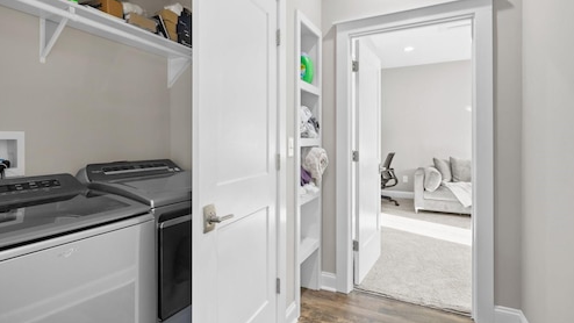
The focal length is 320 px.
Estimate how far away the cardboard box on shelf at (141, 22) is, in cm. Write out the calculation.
Edges: (126, 15), (157, 28)
True size: about 17.9 cm
Apparent size = sqrt((157 - 126)^2 + (28 - 15)^2) = 34 px
Depth = focal length * true size / apparent size = 320 * 17.9 / 34 = 168.5 cm
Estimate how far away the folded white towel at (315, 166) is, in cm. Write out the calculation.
Edges: (318, 146), (318, 186)
True size: about 29.6 cm
Apparent size = 186 - 146 = 40 px
Depth = focal length * true size / apparent size = 320 * 29.6 / 40 = 236.8 cm
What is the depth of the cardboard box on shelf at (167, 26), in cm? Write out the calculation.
Edges: (167, 9), (167, 38)
True size: about 17.6 cm
Apparent size = 38 - 9 = 29 px
Depth = focal length * true size / apparent size = 320 * 17.6 / 29 = 194.2 cm
